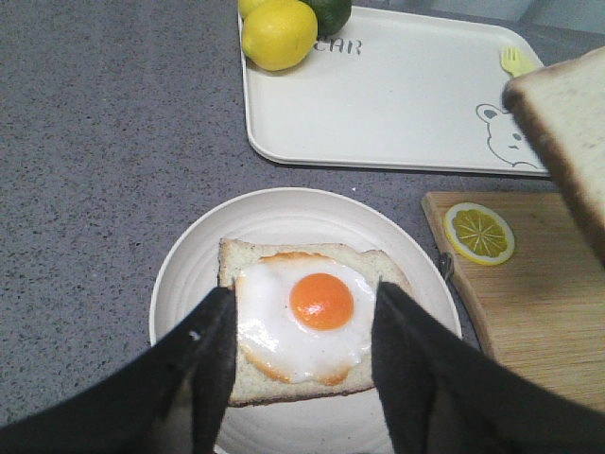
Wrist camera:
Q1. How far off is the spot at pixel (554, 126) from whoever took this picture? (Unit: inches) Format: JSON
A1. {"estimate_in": 9.0}

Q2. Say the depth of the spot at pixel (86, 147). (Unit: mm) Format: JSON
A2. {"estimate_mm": 374}

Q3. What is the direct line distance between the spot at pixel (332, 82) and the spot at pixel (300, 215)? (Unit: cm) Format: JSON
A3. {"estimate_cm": 19.5}

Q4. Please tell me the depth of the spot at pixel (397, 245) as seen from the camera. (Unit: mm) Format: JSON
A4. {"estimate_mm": 350}

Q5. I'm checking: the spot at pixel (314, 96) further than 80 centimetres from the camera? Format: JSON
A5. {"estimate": false}

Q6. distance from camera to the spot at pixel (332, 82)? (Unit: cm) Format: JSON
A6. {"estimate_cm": 49.3}

